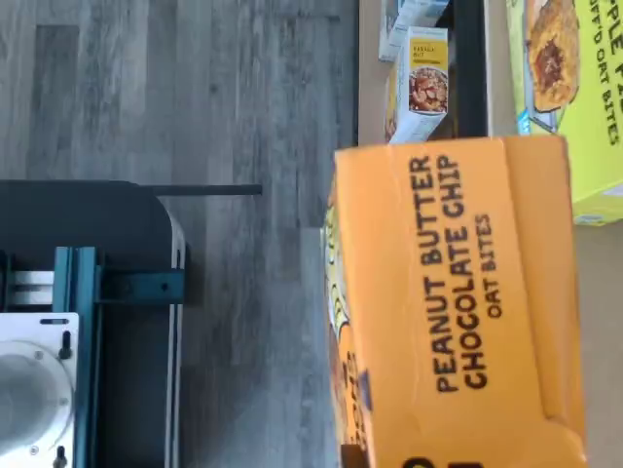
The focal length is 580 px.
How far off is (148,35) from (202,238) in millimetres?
413

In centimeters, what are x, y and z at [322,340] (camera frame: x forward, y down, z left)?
(105.6, 17.3, -0.5)

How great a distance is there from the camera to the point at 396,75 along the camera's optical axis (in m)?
0.98

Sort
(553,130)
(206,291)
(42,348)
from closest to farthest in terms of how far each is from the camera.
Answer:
(553,130) → (42,348) → (206,291)

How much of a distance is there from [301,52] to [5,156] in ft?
1.92

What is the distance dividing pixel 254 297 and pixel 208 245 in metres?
0.13

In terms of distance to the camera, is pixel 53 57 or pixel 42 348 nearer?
pixel 42 348

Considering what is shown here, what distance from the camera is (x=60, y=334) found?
0.64 metres

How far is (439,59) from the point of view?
0.90 m

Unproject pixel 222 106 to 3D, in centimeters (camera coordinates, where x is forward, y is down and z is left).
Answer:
(112.4, -26.3, 18.6)

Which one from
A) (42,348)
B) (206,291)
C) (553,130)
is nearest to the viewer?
(553,130)

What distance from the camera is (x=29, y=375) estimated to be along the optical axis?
62.1cm

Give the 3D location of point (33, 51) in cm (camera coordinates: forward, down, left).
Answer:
(112.2, -36.7, 54.4)

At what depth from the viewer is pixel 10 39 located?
1.12 m

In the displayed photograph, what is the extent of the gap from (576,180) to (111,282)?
0.55 m

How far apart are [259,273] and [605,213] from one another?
2.609ft

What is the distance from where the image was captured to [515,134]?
36.4cm

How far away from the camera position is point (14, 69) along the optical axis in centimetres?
111.3

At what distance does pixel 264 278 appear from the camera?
107.0 centimetres

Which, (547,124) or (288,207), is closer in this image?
(547,124)

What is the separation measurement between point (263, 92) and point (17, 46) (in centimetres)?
47.4

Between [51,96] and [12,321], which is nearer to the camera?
[12,321]

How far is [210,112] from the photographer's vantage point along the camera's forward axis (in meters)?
1.12
